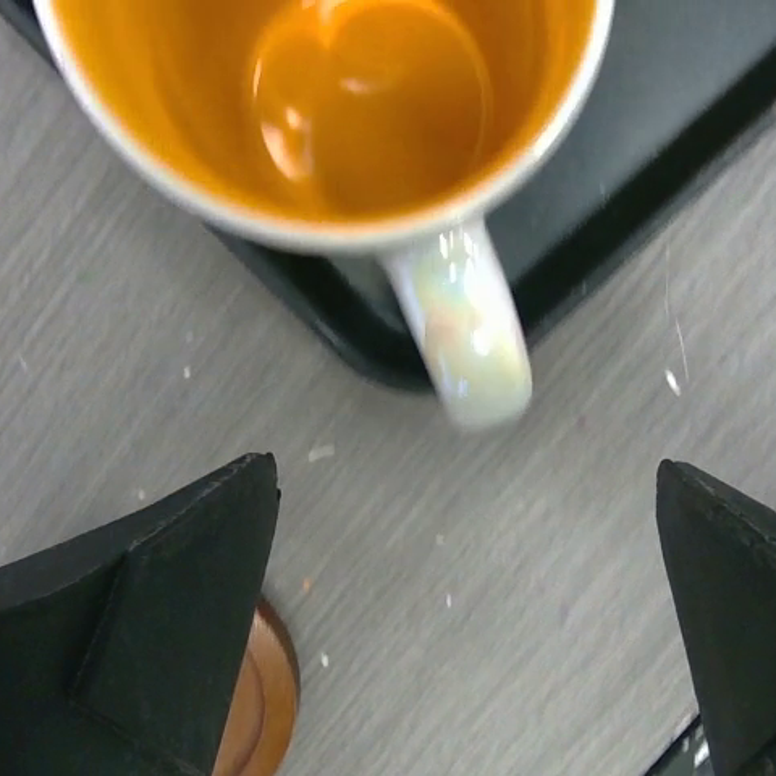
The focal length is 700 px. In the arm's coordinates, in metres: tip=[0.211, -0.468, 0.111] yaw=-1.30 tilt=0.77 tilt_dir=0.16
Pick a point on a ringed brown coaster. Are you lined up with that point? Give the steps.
Ringed brown coaster: at (261, 723)
Going straight down, the gripper lands at: (439, 415)
Offset right in the image ~ -0.063 m
Offset up in the image ~ -0.108 m
Image right, in the arm's axes = (cos(yaw), sin(yaw)) = (cos(-1.30), sin(-1.30)) = (0.267, -0.964)
Image up, in the arm's axes = (-sin(yaw), cos(yaw)) = (0.964, 0.267)
Move = offset right * image right + offset up * image up = -0.063 * (0.267, -0.964) + (-0.108) * (0.964, 0.267) = (-0.121, 0.032) m
New position = tip + move = (0.211, -0.468) + (-0.121, 0.032) = (0.090, -0.436) m
Distance to move = sqrt((-0.121)**2 + 0.032**2) = 0.125 m
Lined up (within 0.02 m)? 0.125 >= 0.02, so no
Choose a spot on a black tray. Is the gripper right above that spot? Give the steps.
Black tray: at (707, 60)
Going straight down, the gripper lands at: (439, 415)
Offset right in the image ~ 0.088 m
Offset up in the image ~ 0.118 m
Image right, in the arm's axes = (cos(yaw), sin(yaw)) = (cos(-1.30), sin(-1.30)) = (0.267, -0.964)
Image up, in the arm's axes = (-sin(yaw), cos(yaw)) = (0.964, 0.267)
Move = offset right * image right + offset up * image up = 0.088 * (0.267, -0.964) + 0.118 * (0.964, 0.267) = (0.137, -0.053) m
New position = tip + move = (0.211, -0.468) + (0.137, -0.053) = (0.348, -0.521) m
Distance to move = sqrt(0.137**2 + (-0.053)**2) = 0.147 m
Lined up (within 0.02 m)? 0.147 >= 0.02, so no
